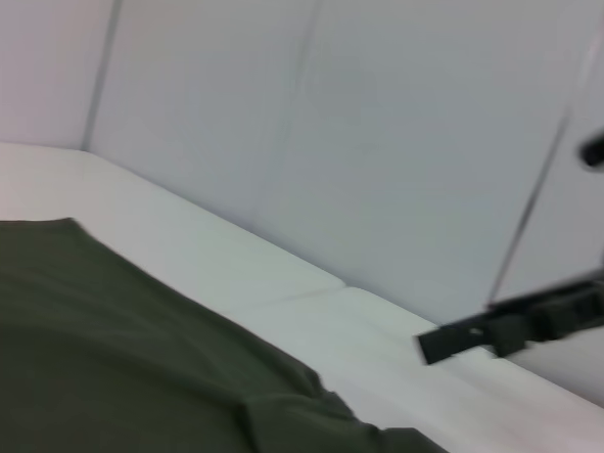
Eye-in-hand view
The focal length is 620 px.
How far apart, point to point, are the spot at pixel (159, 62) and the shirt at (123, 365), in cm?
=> 72.7
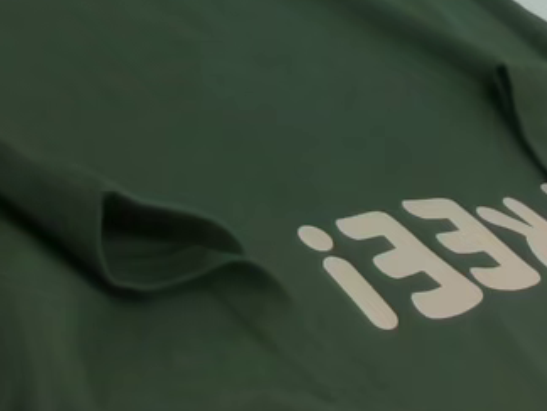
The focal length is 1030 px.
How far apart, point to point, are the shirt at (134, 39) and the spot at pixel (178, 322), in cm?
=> 18.5
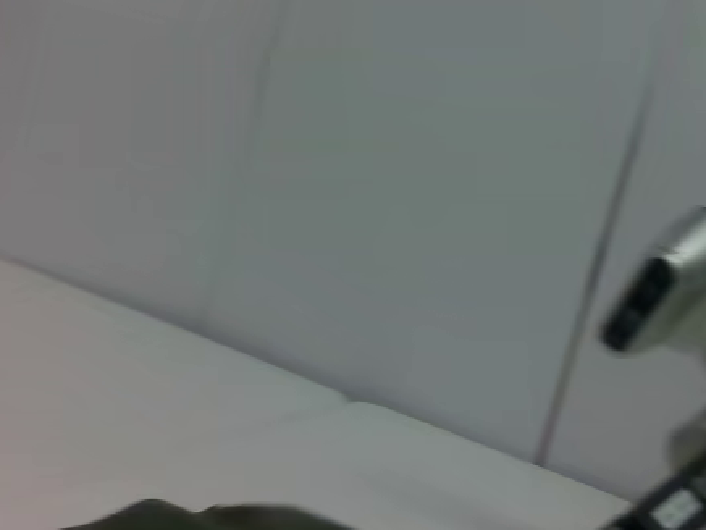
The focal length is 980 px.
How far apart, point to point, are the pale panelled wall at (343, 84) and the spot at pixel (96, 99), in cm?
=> 30.4
